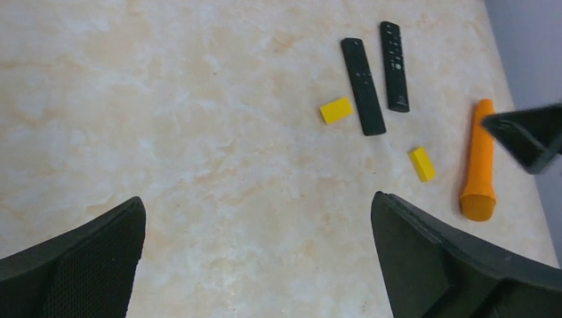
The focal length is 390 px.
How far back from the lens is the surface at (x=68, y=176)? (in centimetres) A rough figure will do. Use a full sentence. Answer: Looking through the camera, the surface at (x=68, y=176) is about 35 centimetres away.
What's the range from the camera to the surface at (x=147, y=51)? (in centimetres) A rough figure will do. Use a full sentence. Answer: From where the picture was taken, the surface at (x=147, y=51) is about 42 centimetres away.
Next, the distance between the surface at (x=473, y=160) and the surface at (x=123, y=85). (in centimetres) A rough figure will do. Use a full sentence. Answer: The actual distance between the surface at (x=473, y=160) and the surface at (x=123, y=85) is close to 56 centimetres.
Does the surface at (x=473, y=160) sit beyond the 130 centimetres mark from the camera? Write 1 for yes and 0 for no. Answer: 0
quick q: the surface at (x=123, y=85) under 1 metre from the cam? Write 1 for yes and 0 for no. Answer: 1
